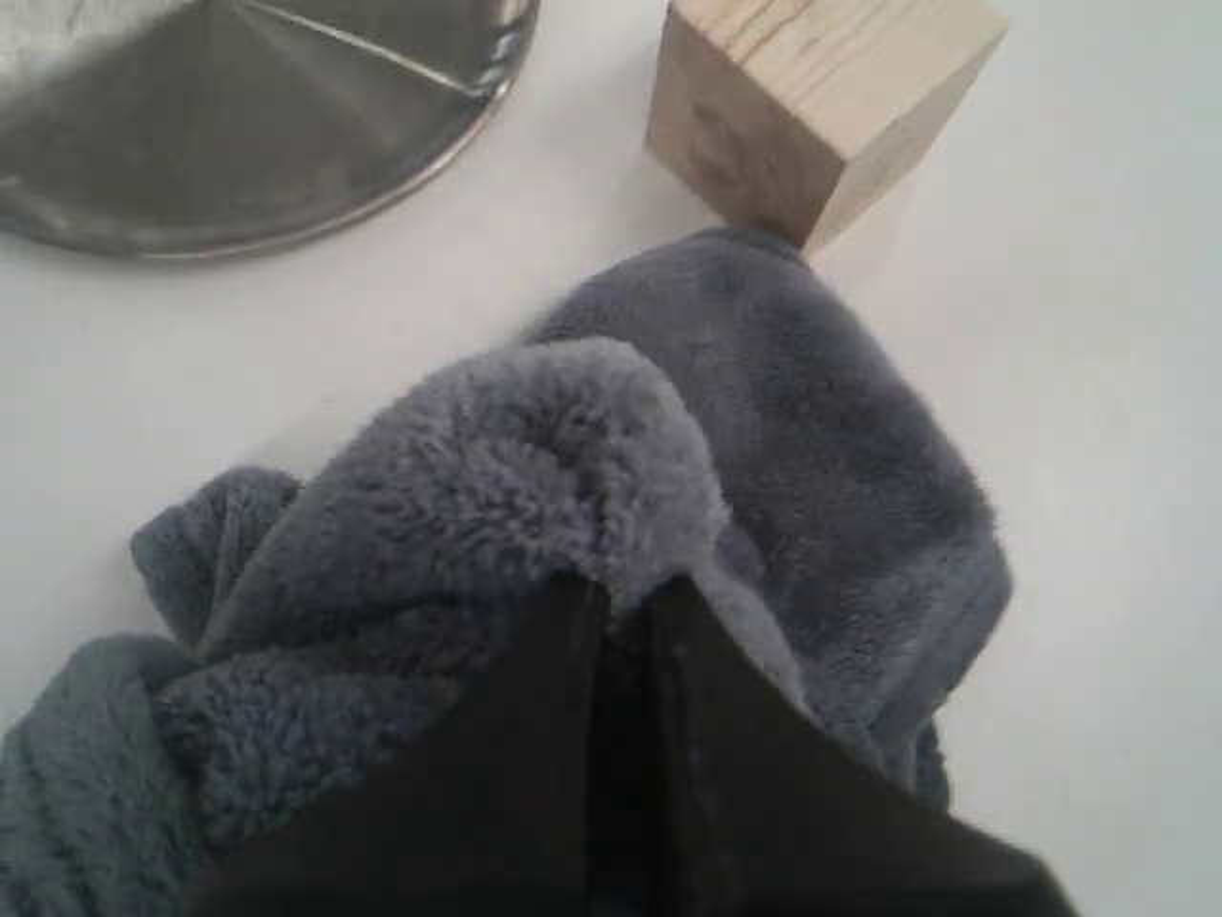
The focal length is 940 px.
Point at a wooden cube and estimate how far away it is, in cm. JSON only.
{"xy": [795, 106], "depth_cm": 29.2}
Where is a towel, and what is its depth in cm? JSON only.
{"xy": [846, 564], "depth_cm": 28.3}
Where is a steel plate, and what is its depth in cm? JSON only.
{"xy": [176, 128], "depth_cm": 35.4}
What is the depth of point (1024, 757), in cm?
30.4
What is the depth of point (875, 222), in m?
0.370
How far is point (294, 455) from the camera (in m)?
0.322
